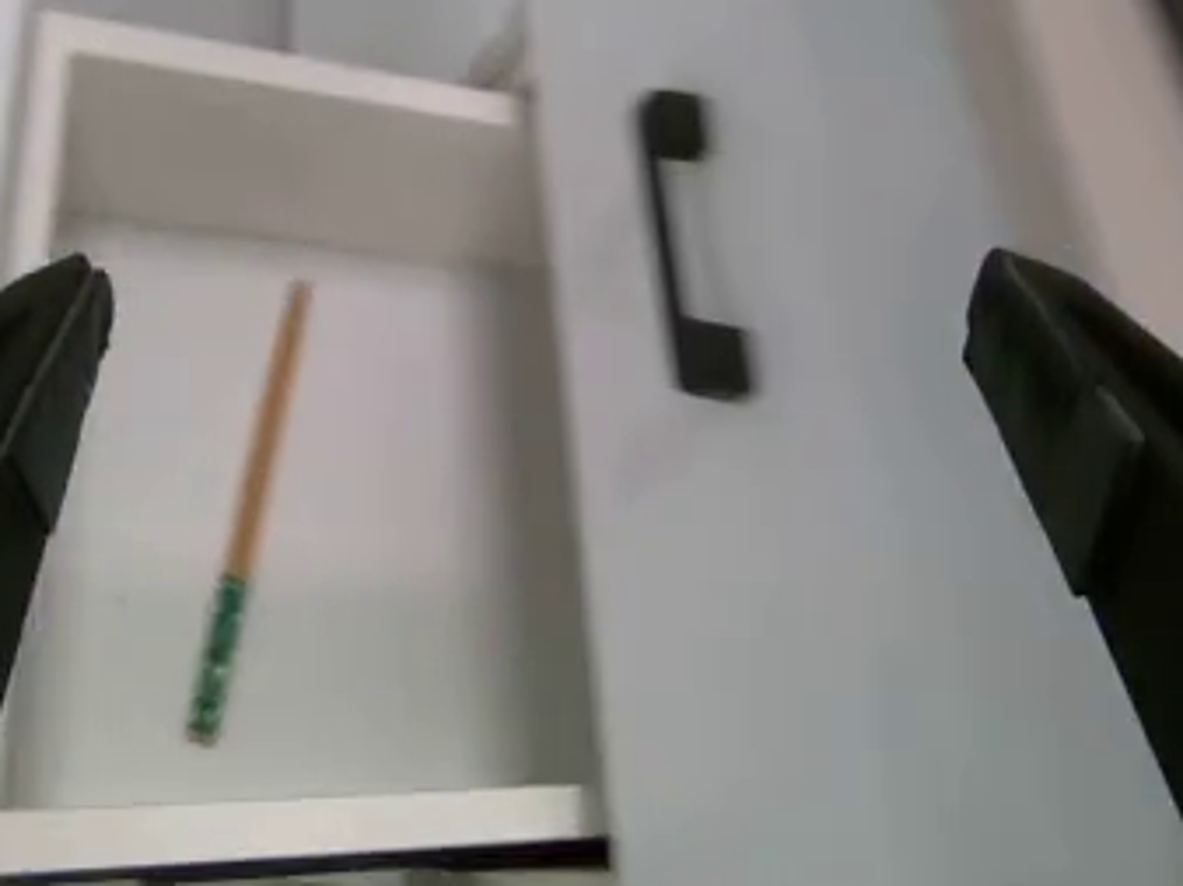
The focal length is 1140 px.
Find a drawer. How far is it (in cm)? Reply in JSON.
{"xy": [232, 169], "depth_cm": 54.7}
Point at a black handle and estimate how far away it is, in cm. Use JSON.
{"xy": [673, 138], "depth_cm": 34.8}
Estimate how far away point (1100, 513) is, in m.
0.094
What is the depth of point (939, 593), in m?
0.251
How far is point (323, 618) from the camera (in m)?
0.530
